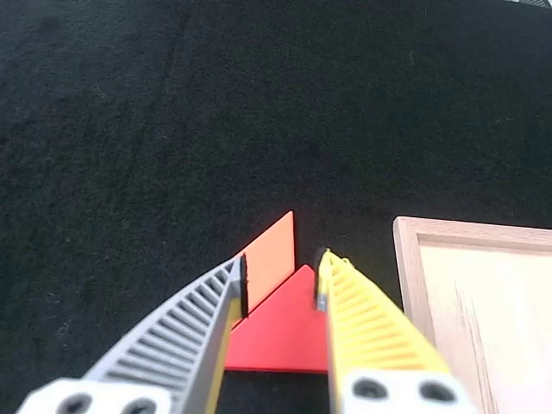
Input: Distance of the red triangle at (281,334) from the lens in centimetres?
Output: 18.1 centimeters.
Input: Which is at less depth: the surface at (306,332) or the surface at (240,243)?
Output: The surface at (306,332).
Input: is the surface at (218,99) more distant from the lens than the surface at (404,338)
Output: Yes.
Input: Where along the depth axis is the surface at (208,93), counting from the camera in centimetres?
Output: 26.8 centimeters.
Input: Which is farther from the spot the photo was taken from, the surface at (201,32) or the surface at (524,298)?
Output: The surface at (201,32).
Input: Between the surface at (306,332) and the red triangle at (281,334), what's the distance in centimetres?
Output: 1.2 centimeters.
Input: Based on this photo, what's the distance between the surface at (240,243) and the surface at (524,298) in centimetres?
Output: 15.1 centimeters.
